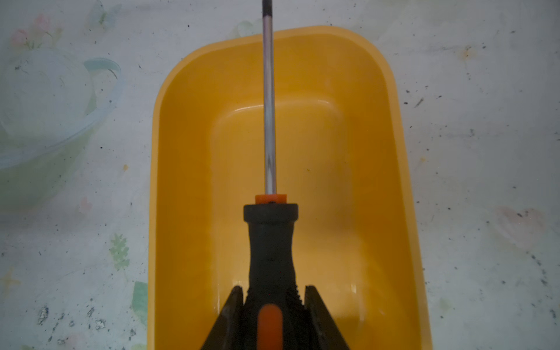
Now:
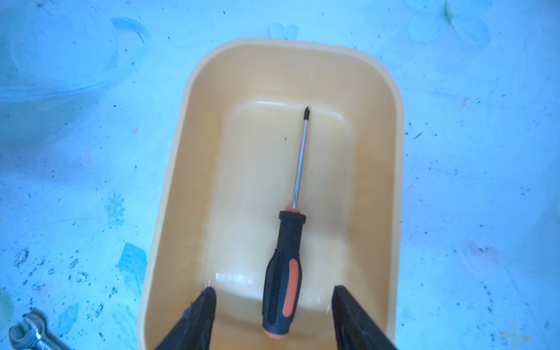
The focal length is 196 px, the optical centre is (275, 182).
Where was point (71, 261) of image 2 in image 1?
[87, 310]
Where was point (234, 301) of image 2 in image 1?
hidden
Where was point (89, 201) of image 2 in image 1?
[94, 247]
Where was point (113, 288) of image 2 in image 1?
[131, 330]
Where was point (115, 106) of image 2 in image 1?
[101, 148]
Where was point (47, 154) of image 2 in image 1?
[49, 209]
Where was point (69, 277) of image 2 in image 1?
[89, 326]
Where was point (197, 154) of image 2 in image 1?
[182, 179]
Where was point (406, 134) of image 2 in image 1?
[405, 104]
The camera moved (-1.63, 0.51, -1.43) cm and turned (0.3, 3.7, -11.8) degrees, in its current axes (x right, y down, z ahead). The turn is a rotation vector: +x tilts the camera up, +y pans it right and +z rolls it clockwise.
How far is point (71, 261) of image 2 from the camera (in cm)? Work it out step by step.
In image 1: (87, 310)
Lens distortion: small, but non-square pixels can throw off triangulation
Estimated depth ≈ 20.2 cm
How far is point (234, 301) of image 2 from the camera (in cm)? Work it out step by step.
In image 1: hidden, so can't triangulate
Estimated depth ≈ 18.7 cm
